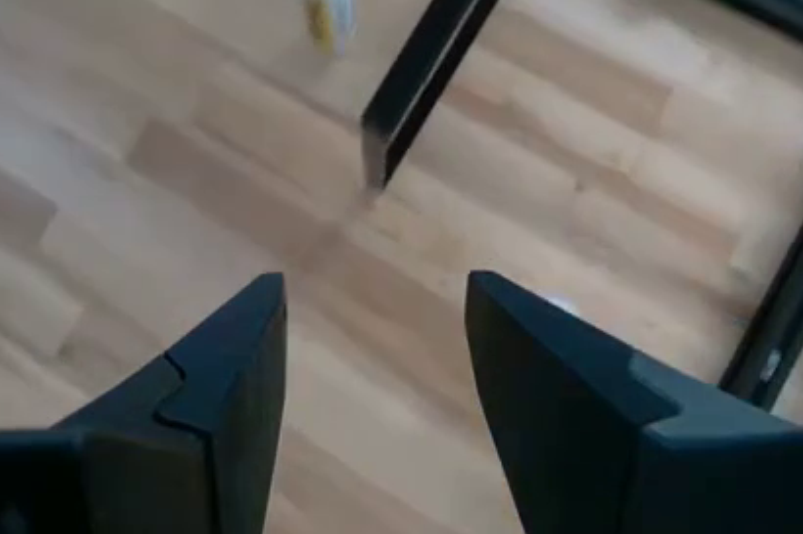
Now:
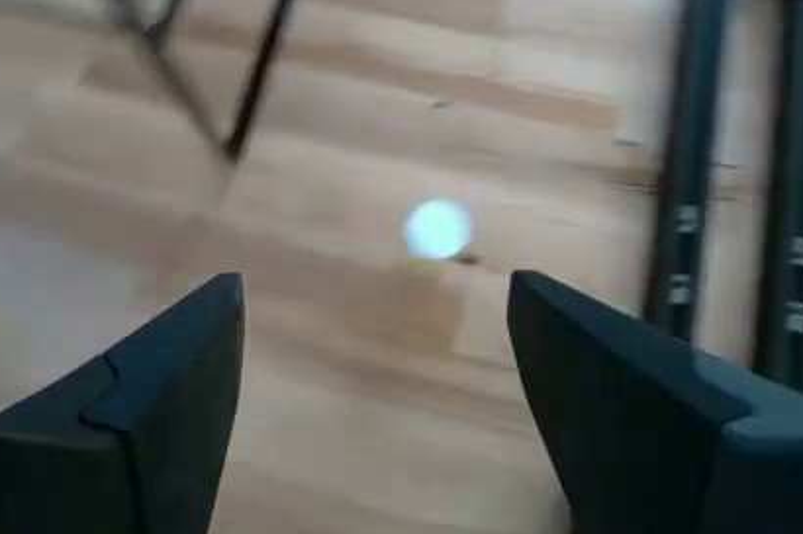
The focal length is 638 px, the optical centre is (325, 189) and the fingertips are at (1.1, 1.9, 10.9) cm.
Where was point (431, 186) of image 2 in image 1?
[548, 261]
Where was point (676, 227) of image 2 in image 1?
[760, 369]
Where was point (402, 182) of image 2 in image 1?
[522, 250]
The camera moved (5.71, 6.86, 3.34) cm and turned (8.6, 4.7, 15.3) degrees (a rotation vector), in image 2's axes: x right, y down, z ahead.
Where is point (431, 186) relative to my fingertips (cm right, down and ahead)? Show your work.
In image 1: (548, 261)
Lens distortion: small
Without the rotation = (548, 261) rotated by (-8.6, -4.7, -15.3) degrees = (519, 301)
Disparity in y = 301 − 186 = 115 px
Pixels from centre = 301 − 189 = 112 px
Depth = (focal length × move down − pixels from centre × move ahead) ÷ disparity = (638 × 6.86 − 112 × 3.34) ÷ 115 = (4376.68 − 374.08) ÷ 115 = 4002.6 ÷ 115 = 34.8 cm
Right of the camera = (x − centre x) × depth ÷ focal length = (431 − 325) × 34.8 ÷ 638 = 5.8 cm
Down from the camera = (y − centre y) × depth ÷ focal length = (186 − 189) × 34.8 ÷ 638 = -0.2 cm
Offset = (right, down, depth) − fingertips = (5.8, -0.2, 34.8) − (1.1, 1.9, 10.9) = (4.7, -2.1, 23.9) cm
Between the fingers? no
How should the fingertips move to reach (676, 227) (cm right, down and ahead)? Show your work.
In image 1: (760, 369)
Lens distortion: small
Without the rotation = (760, 369) rotated by (-8.6, -4.7, -15.3) degrees = (746, 348)
Disparity in y = 348 − 227 = 121 px
Pixels from centre = 348 − 189 = 159 px
Depth = (focal length × move down − pixels from centre × move ahead) ÷ disparity = (638 × 6.86 − 159 × 3.34) ÷ 121 = (4376.68 − 531.06) ÷ 121 = 3845.62 ÷ 121 = 31.8 cm
Right of the camera ≈ 17.7 cm
Down from the camera ≈ 1.9 cm
Offset = (right, down, depth) − fingertips = (17.7, 1.9, 31.8) − (1.1, 1.9, 10.9) = (16.6, 0.0, 20.9) cm
Between the fingers? no
